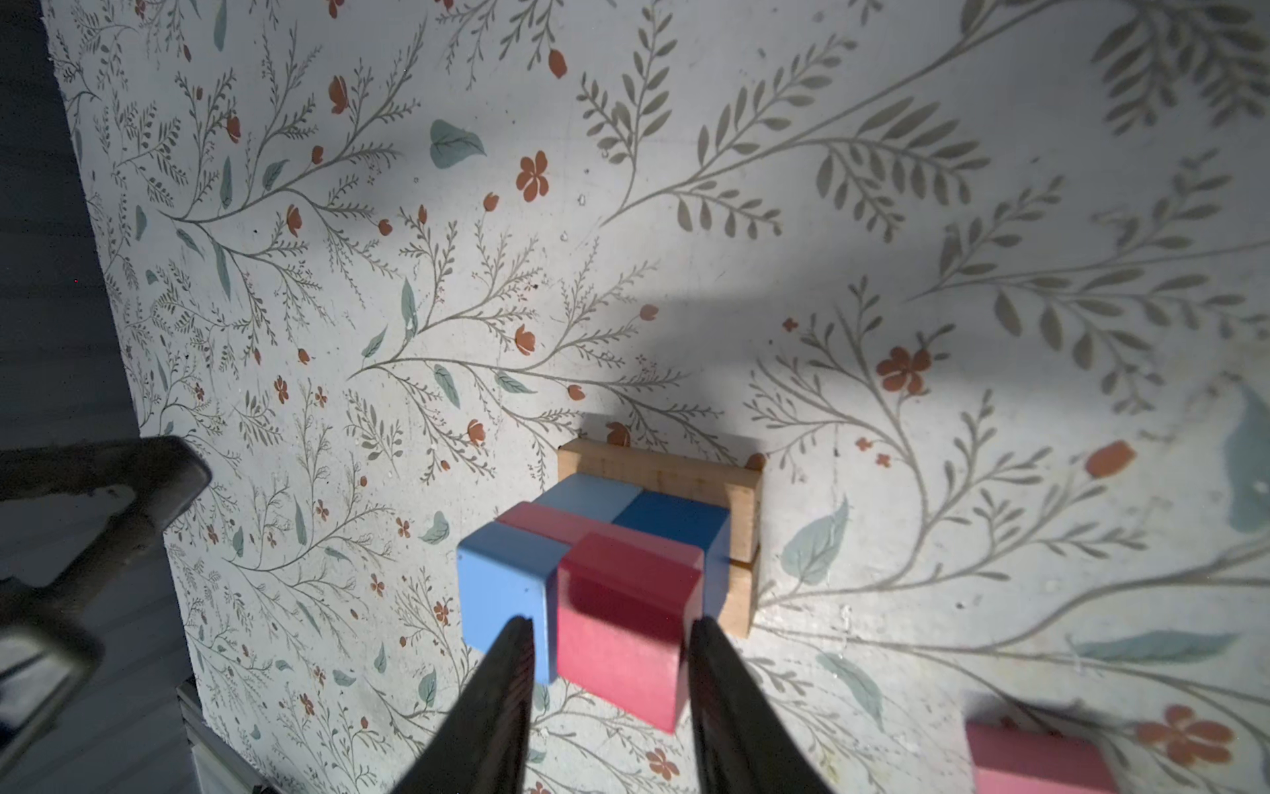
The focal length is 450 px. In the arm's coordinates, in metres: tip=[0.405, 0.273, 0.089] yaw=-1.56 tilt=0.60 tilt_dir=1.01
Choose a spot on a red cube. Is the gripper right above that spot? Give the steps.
Red cube: at (622, 591)
Spot straight below the gripper: (613, 634)
Gap right in the picture ≈ 0.002 m
Gap up in the picture ≈ 0.010 m
Picture right, in the arm's axes = (cos(yaw), sin(yaw)) = (cos(-1.56), sin(-1.56)) = (0.011, -1.000)
Picture up, in the arm's axes = (-sin(yaw), cos(yaw)) = (1.000, 0.011)
Move = gap right × picture right + gap up × picture up = 0.002 × (0.011, -1.000) + 0.010 × (1.000, 0.011) = (0.010, -0.002) m
Goal = tip + move = (0.405, 0.273) + (0.010, -0.002) = (0.415, 0.271) m
Length of the move = √(0.010² + (-0.002)²) = 0.010 m
Lined up (within 0.02 m)? 0.010 < 0.02, so yes
